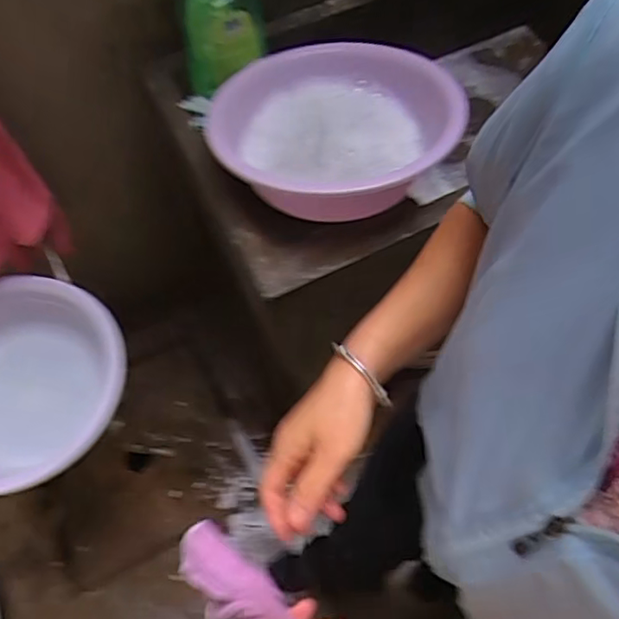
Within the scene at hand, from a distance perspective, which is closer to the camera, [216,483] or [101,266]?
[101,266]

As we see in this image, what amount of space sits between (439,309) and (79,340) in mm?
760

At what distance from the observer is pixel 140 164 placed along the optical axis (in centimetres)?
116.5

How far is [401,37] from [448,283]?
2.925 feet

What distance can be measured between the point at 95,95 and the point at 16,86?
0.411 feet

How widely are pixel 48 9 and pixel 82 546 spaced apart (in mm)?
1150

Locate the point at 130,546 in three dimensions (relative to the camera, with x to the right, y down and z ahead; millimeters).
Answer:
(-428, 565, 1409)

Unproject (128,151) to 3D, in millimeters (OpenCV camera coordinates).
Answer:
(-351, -306, 1138)

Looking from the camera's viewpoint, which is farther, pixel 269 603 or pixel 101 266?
pixel 101 266

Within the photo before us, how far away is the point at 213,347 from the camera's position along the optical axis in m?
1.657

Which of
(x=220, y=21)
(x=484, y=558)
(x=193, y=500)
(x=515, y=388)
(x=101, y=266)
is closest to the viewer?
(x=515, y=388)

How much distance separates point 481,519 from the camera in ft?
1.176

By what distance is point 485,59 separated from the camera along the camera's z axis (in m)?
1.241

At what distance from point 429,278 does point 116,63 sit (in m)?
0.761

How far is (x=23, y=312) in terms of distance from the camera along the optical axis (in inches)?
38.88

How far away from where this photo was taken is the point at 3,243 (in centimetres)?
90.7

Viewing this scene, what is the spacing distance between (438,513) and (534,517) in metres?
0.115

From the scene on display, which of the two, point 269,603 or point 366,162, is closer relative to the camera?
point 269,603

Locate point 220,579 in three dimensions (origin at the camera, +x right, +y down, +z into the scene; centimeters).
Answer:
(-7.2, 21.8, 48.0)

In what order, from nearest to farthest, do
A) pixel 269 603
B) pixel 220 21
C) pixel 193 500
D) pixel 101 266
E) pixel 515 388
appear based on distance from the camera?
pixel 515 388, pixel 269 603, pixel 220 21, pixel 101 266, pixel 193 500

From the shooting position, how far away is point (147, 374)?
152.6 cm

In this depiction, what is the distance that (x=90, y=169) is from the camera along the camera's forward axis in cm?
114.2

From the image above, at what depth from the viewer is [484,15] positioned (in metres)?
1.193
